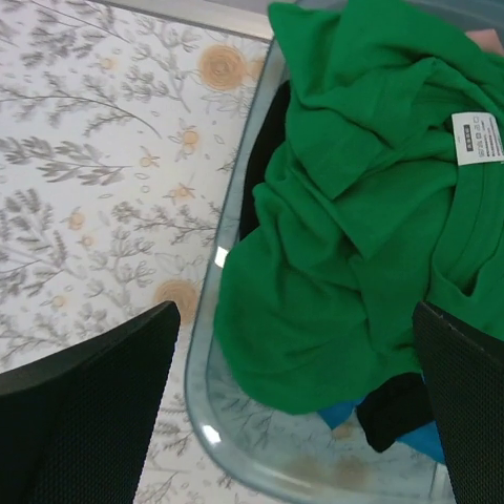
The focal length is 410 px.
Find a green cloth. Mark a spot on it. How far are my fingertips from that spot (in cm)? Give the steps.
Where the fingertips would meet: pixel (294, 309), depth ~ 14.9 cm
Green cloth: pixel (376, 226), depth ~ 21.8 cm
Forward = object depth - fingertip depth = 21.8 - 14.9 = 6.9 cm
Right of the fingertips ~ 4.2 cm
Down from the fingertips ~ -3.5 cm
Straight-line distance = sqrt(forward**2 + right**2 + down**2) = sqrt(6.9**2 + 4.2**2 + (-3.5)**2) = 8.8 cm
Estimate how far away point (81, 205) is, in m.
0.34
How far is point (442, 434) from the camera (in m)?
0.12
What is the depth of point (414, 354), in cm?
28.9
